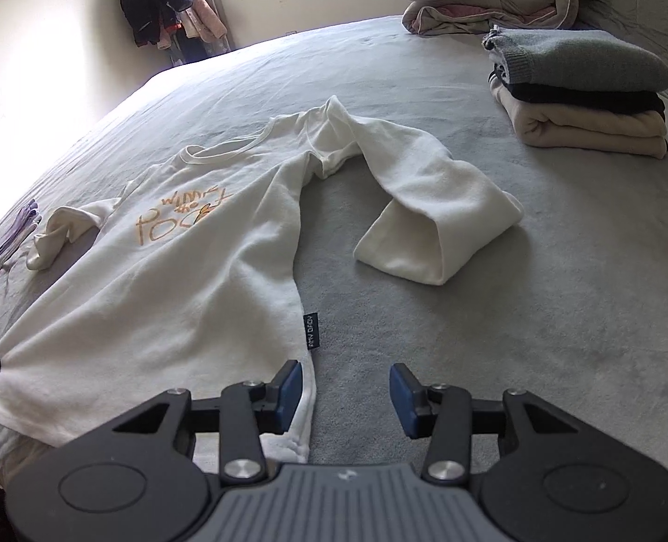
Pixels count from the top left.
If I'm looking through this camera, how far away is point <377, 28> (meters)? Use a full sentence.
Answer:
From the viewpoint of this photo, point <377, 28> is 0.969 m away.
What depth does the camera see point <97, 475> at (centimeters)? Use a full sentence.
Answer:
From where the picture was taken, point <97, 475> is about 4.5 cm away.
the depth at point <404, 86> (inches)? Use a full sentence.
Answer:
From the viewpoint of this photo, point <404, 86> is 19.3 in away.
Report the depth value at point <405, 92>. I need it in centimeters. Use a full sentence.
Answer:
The depth of point <405, 92> is 46.9 cm.
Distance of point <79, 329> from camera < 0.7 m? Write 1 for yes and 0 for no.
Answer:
1
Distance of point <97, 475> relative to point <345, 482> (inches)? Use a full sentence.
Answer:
The segment joining point <345, 482> and point <97, 475> has a length of 1.8 in.
